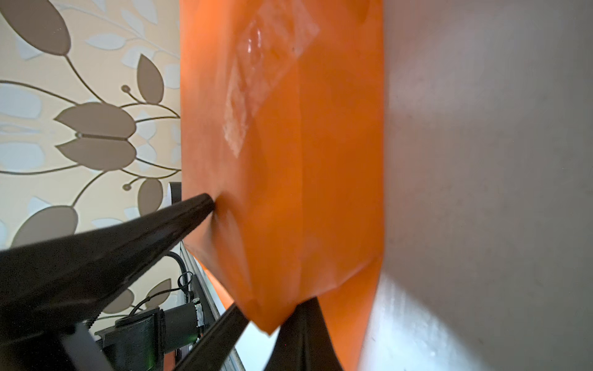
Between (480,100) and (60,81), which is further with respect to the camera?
(60,81)

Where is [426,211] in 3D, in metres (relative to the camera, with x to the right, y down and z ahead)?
(0.056, 0.012, 0.093)

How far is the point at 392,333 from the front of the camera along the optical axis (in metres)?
0.107

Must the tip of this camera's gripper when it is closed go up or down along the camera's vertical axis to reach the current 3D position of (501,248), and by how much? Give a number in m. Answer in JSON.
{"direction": "up", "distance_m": 0.028}

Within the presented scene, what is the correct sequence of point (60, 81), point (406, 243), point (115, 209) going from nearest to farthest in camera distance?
point (406, 243), point (60, 81), point (115, 209)

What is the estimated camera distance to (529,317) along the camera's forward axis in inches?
2.75

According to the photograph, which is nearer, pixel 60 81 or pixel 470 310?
pixel 470 310

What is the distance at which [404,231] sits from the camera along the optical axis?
102 millimetres

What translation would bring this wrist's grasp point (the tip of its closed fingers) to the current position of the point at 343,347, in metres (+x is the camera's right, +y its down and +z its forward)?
(0.022, 0.032, 0.016)

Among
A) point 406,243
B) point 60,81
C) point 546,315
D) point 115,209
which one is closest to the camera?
point 546,315

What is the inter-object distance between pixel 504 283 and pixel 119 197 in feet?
2.398

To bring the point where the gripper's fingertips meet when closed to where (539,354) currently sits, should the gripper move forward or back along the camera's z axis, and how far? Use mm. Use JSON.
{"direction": "back", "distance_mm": 27}

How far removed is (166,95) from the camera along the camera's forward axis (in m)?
0.578

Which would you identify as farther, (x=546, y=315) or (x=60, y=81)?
(x=60, y=81)

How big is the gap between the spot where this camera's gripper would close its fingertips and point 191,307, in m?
0.397

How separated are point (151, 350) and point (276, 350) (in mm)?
407

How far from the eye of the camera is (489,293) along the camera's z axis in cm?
7.8

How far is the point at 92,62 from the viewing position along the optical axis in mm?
485

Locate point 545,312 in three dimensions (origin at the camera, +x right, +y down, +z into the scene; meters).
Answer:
(0.079, 0.040, 0.067)

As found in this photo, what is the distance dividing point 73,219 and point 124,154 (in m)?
0.179

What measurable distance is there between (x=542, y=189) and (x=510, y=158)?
0.012m

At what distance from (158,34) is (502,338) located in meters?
0.777

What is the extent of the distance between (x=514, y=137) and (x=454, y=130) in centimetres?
1.8

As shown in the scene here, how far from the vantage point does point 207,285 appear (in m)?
0.401

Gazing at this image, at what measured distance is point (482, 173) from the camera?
0.077 metres

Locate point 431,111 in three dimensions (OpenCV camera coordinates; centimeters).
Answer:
(5.6, -2.8, 8.9)

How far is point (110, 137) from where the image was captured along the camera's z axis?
52.2cm
